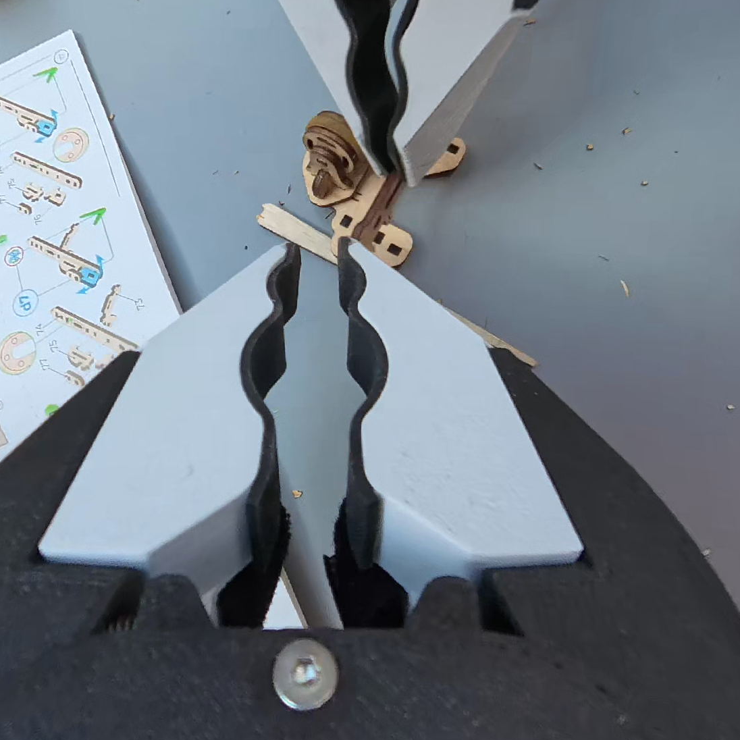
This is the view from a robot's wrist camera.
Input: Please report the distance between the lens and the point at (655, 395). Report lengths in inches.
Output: About 7.0 inches.
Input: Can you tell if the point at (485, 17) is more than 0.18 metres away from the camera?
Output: No.
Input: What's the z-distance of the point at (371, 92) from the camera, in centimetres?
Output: About 13.1 centimetres.
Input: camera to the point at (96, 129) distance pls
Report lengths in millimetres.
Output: About 191 millimetres.
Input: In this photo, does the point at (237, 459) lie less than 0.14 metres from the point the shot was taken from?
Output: Yes.
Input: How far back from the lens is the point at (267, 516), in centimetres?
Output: About 7.7 centimetres.
